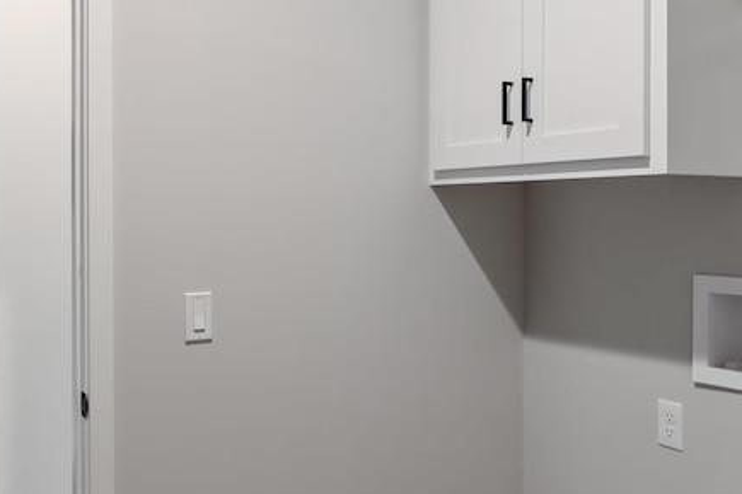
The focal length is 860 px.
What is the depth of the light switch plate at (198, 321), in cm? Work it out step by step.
Edge pixels: (198, 291), (198, 344)
Actual span: about 12.6 cm
Span in the image = 344 - 291 = 53 px
Distance from the camera = focal length * actual span / span in the image = 860 * 12.6 / 53 = 204.5 cm
